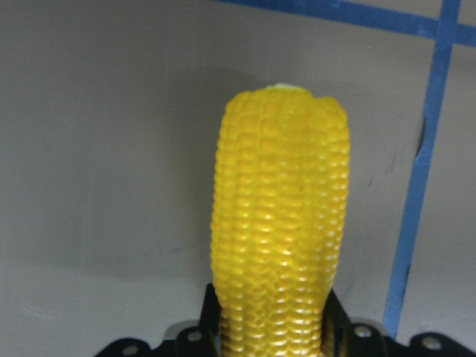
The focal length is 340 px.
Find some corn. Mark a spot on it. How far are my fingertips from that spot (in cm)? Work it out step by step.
Where the fingertips would meet: at (266, 303), depth ≈ 16.0 cm
Corn: at (280, 197), depth ≈ 12.0 cm
Ahead = object depth - fingertip depth = 12.0 - 16.0 = -4.0 cm
Right of the fingertips ≈ 0.2 cm
Down from the fingertips ≈ -5.2 cm
Distance = √(ahead² + right² + down²) = √((-4.0)² + 0.2² + (-5.2)²) = 6.6 cm
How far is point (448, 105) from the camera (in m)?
0.174
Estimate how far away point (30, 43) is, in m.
0.148
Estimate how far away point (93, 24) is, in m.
0.150
